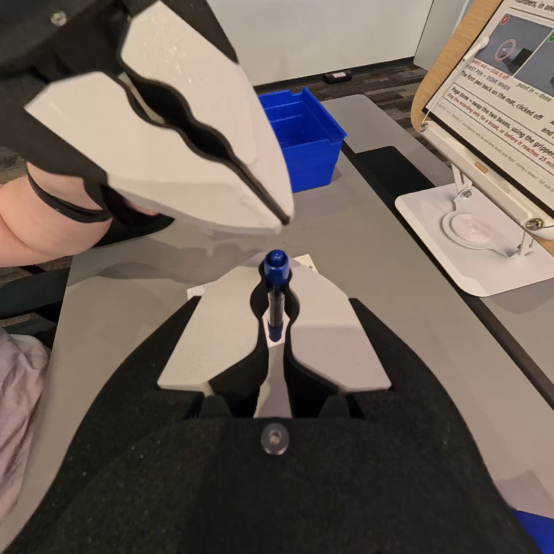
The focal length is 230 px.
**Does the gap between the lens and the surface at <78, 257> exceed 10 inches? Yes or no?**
Yes.

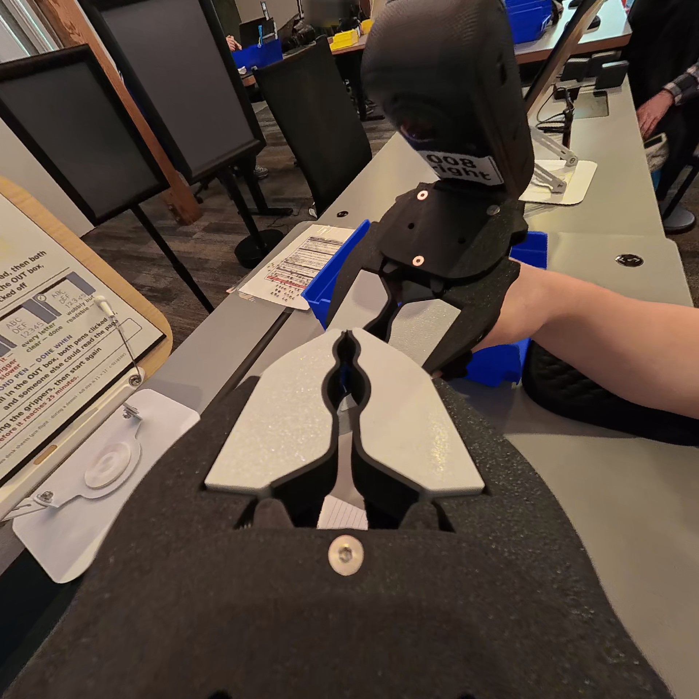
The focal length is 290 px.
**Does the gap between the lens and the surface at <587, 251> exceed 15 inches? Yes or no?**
Yes.

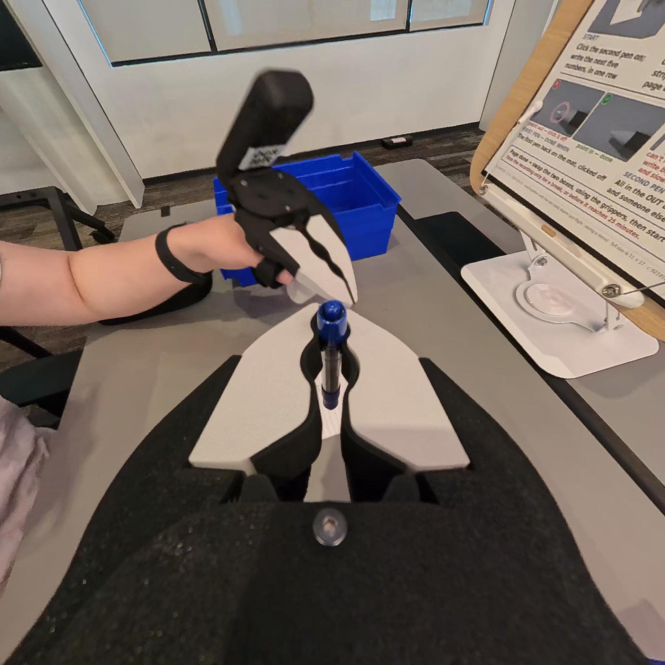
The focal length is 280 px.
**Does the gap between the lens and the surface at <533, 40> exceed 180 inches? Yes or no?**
No.

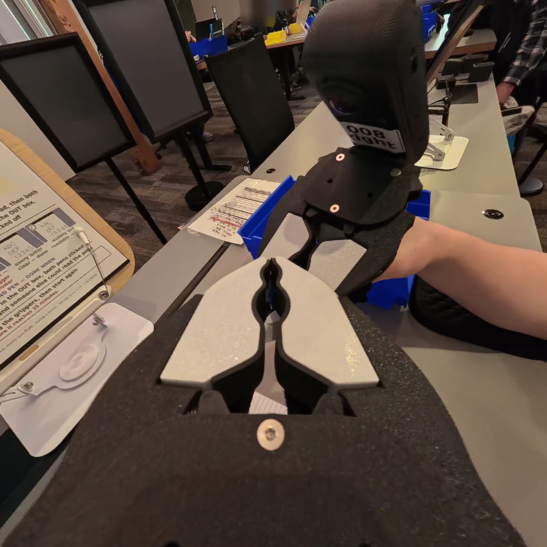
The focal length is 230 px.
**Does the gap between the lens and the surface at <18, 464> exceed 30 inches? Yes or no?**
No.

